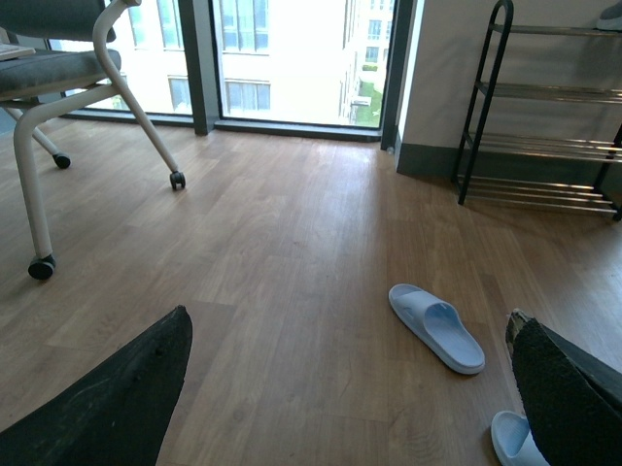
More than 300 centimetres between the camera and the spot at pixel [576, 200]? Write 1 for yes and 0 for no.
0

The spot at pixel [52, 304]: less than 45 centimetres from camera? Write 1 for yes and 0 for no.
0

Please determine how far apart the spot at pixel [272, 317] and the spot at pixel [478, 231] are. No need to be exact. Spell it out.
Sixty-six centimetres.

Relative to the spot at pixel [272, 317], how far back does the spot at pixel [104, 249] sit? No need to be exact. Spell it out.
Twenty-two centimetres.

